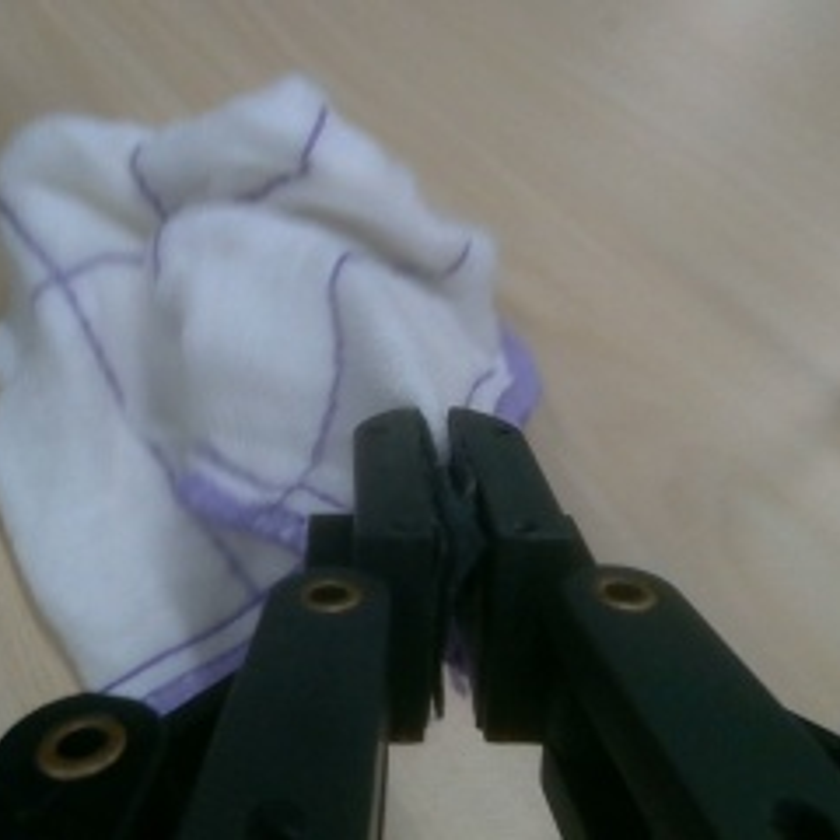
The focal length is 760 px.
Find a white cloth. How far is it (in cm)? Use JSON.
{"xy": [250, 299], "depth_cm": 14.3}
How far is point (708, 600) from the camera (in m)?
0.166
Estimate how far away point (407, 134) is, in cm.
25.7
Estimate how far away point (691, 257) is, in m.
0.232
